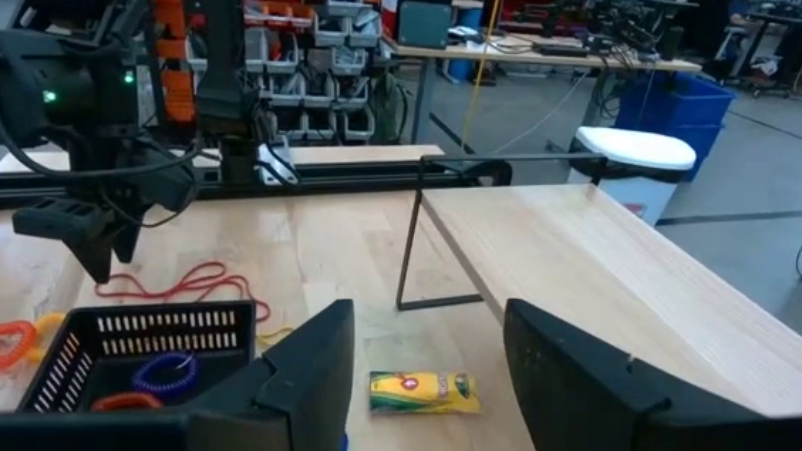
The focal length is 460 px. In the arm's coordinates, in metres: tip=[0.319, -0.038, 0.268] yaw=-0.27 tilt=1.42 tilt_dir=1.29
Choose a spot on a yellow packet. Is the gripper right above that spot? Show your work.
Yellow packet: at (404, 391)
Spot straight below the gripper: below the image
Offset right in the image: about 0.023 m
Offset up in the image: about 0.193 m
Image right, in the arm's axes = (cos(yaw), sin(yaw)) = (cos(-0.27), sin(-0.27)) = (0.964, -0.267)
Image up, in the arm's axes = (-sin(yaw), cos(yaw)) = (0.267, 0.964)
Move = offset right * image right + offset up * image up = 0.023 * (0.964, -0.267) + 0.193 * (0.267, 0.964) = (0.074, 0.180) m
Target = tip + move = (0.319, -0.038) + (0.074, 0.180) = (0.393, 0.142) m
Length of the move = sqrt(0.074^2 + 0.180^2) = 0.195 m
Lined up (within 0.02 m)? 0.195 >= 0.02, so no
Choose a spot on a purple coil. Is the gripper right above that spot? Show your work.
Purple coil: at (174, 359)
Spot straight below the gripper: below the image
Offset right in the image: about -0.183 m
Offset up in the image: about 0.218 m
Image right, in the arm's axes = (cos(yaw), sin(yaw)) = (cos(-0.27), sin(-0.27)) = (0.964, -0.267)
Image up, in the arm's axes = (-sin(yaw), cos(yaw)) = (0.267, 0.964)
Move = offset right * image right + offset up * image up = -0.183 * (0.964, -0.267) + 0.218 * (0.267, 0.964) = (-0.118, 0.259) m
Target = tip + move = (0.319, -0.038) + (-0.118, 0.259) = (0.201, 0.221) m
Length of the move = sqrt((-0.118)^2 + 0.259^2) = 0.285 m
Lined up (within 0.02 m)? 0.285 >= 0.02, so no
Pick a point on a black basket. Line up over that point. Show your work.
Black basket: at (111, 337)
Spot straight below the gripper: below the image
Offset right in the image: about -0.239 m
Offset up in the image: about 0.225 m
Image right, in the arm's axes = (cos(yaw), sin(yaw)) = (cos(-0.27), sin(-0.27)) = (0.964, -0.267)
Image up, in the arm's axes = (-sin(yaw), cos(yaw)) = (0.267, 0.964)
Move = offset right * image right + offset up * image up = -0.239 * (0.964, -0.267) + 0.225 * (0.267, 0.964) = (-0.170, 0.281) m
Target = tip + move = (0.319, -0.038) + (-0.170, 0.281) = (0.149, 0.243) m
Length of the move = sqrt((-0.170)^2 + 0.281^2) = 0.328 m
Lined up before the move (within 0.02 m)? 0.328 >= 0.02, so no
